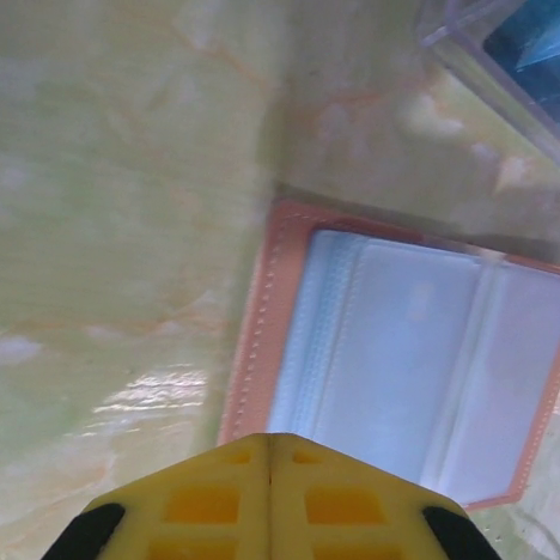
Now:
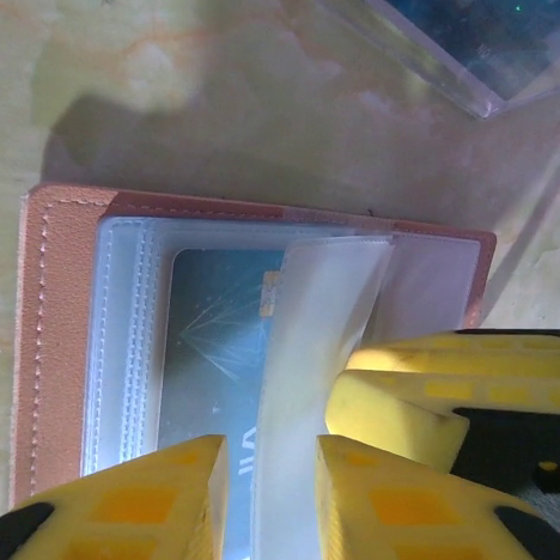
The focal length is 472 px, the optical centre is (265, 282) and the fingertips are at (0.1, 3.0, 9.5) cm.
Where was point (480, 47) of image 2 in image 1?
out of view
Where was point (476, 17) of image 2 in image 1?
out of view
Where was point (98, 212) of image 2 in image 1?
[310, 225]
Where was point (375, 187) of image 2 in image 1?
[476, 222]
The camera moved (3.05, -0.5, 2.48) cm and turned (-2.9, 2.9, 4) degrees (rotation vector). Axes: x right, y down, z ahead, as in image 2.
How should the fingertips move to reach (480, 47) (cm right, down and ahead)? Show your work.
Same point in image 1: out of view, so can't triangulate
Estimated depth ≈ 13.3 cm
Right of the camera = (x − centre x) × depth / focal length = (480 − 265) × 13.3 / 472 = 6.1 cm
Down from the camera = (y − centre y) × depth / focal length = (47 − 282) × 13.3 / 472 = -6.6 cm
From the fingertips = (right, down, depth) − fingertips = (6.1, -6.6, 13.3) − (0.1, 3.0, 9.5) = (6.0, -9.6, 3.8) cm
If I closed now, would that point be between the fingertips? no
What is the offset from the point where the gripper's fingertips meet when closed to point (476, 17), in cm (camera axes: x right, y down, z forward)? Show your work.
Same point in image 1: out of view, so can't triangulate
Estimated depth ≈ 12.5 cm
Right of the camera = (x − centre x) × depth / focal length = (476 − 265) × 12.5 / 472 = 5.6 cm
Down from the camera = (y − centre y) × depth / focal length = (17 − 282) × 12.5 / 472 = -7.0 cm
From the fingertips = (right, down, depth) − fingertips = (5.6, -7.0, 12.5) − (0.1, 3.0, 9.5) = (5.5, -10.0, 3.0) cm
If I closed now, would that point be between the fingertips? no
